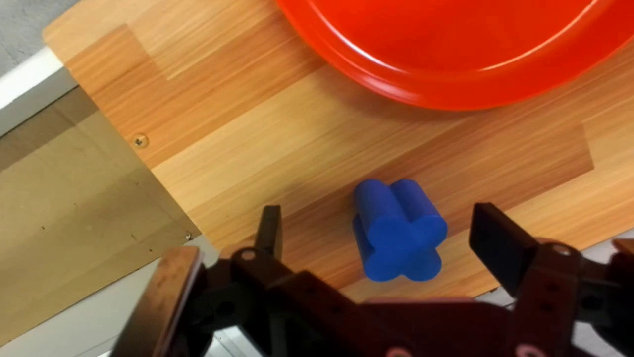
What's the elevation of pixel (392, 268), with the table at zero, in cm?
About 4.3cm.
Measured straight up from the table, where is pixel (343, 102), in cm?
About 0.0cm.
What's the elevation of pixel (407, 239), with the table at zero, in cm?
About 4.3cm.
